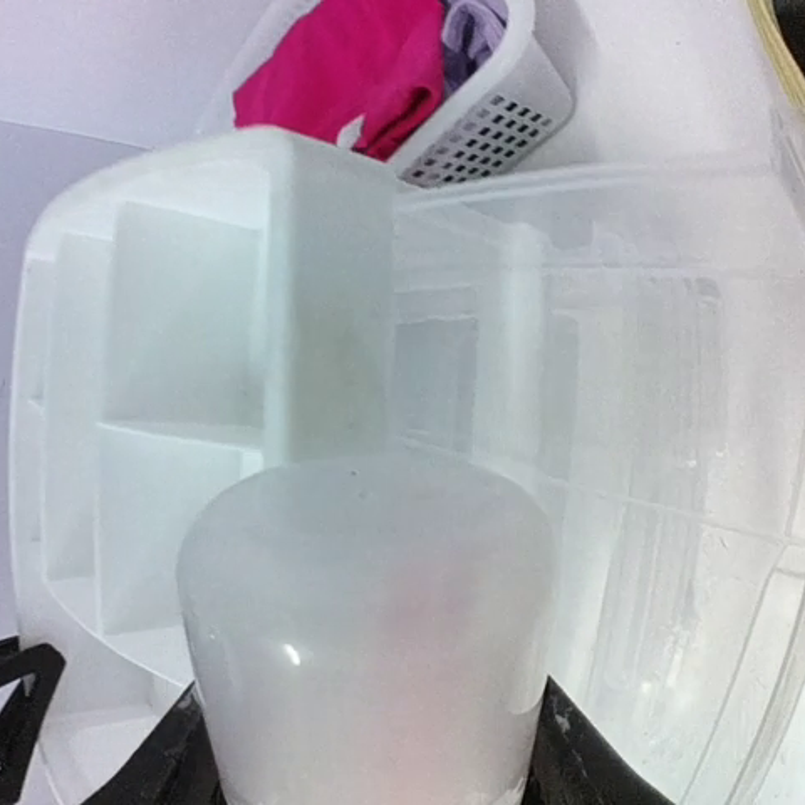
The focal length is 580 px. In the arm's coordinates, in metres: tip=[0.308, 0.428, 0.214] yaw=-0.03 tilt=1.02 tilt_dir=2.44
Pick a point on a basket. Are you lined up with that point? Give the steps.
Basket: at (512, 104)
Going straight down, the gripper lands at: (739, 537)
Gap right in the picture ≈ -0.072 m
Gap up in the picture ≈ 0.221 m
Picture right, in the arm's axes = (cos(yaw), sin(yaw)) = (cos(-0.03), sin(-0.03)) = (1.000, -0.030)
Picture up, in the arm's axes = (-sin(yaw), cos(yaw)) = (0.030, 1.000)
Move = gap right × picture right + gap up × picture up = -0.072 × (1.000, -0.030) + 0.221 × (0.030, 1.000) = (-0.065, 0.223) m
New position = tip + move = (0.308, 0.428) + (-0.065, 0.223) = (0.243, 0.651) m
Length of the move = √((-0.065)² + 0.223²) = 0.232 m
Lined up (within 0.02 m)? 0.232 ≥ 0.02, so no
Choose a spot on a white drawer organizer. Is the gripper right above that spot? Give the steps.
White drawer organizer: at (633, 339)
Going straight down, the gripper lands at: (739, 537)
Gap right in the picture ≈ -0.053 m
Gap up in the picture ≈ 0.100 m
Picture right, in the arm's axes = (cos(yaw), sin(yaw)) = (cos(-0.03), sin(-0.03)) = (1.000, -0.030)
Picture up, in the arm's axes = (-sin(yaw), cos(yaw)) = (0.030, 1.000)
Move = gap right × picture right + gap up × picture up = -0.053 × (1.000, -0.030) + 0.100 × (0.030, 1.000) = (-0.050, 0.102) m
New position = tip + move = (0.308, 0.428) + (-0.050, 0.102) = (0.258, 0.530) m
Length of the move = √((-0.050)² + 0.102²) = 0.114 m
Lined up (within 0.02 m)? 0.114 ≥ 0.02, so no
